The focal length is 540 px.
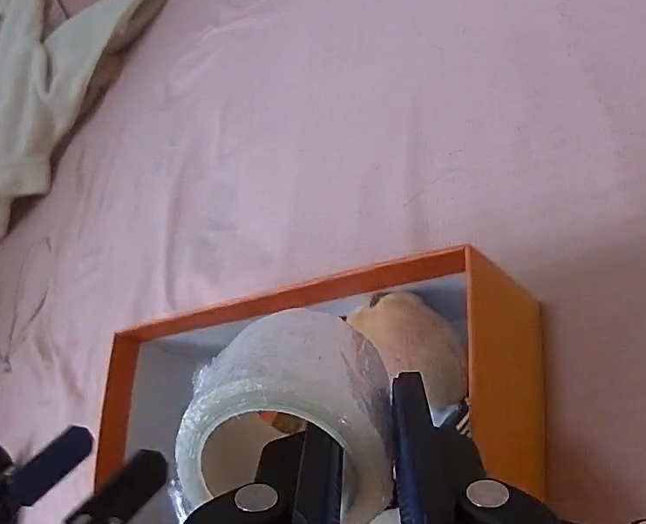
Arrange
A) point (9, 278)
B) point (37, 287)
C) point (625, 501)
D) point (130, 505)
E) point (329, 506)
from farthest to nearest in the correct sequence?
point (9, 278)
point (37, 287)
point (130, 505)
point (625, 501)
point (329, 506)

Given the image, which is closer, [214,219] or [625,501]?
[625,501]

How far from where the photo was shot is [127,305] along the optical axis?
49.6cm

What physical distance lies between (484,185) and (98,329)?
425 millimetres

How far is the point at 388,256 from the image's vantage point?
294 mm

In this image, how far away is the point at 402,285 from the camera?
0.680 ft

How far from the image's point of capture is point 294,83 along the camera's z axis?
0.441 meters

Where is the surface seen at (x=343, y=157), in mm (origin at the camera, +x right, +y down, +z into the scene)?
(14, -72, 357)

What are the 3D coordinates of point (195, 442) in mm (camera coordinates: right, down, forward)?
(-27, 38, 104)

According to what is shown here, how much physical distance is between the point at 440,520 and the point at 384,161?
0.277 metres

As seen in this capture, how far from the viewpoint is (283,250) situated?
1.189 ft

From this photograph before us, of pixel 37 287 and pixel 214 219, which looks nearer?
pixel 214 219

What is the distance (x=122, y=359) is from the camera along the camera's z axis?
12.97 inches

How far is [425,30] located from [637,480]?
31.3 cm

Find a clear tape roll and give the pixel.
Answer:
(275, 385)

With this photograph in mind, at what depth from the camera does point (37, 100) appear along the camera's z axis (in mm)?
813

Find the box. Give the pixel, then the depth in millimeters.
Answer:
(506,341), 183 millimeters

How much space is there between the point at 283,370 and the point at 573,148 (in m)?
0.201

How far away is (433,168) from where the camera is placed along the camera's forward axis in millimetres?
295
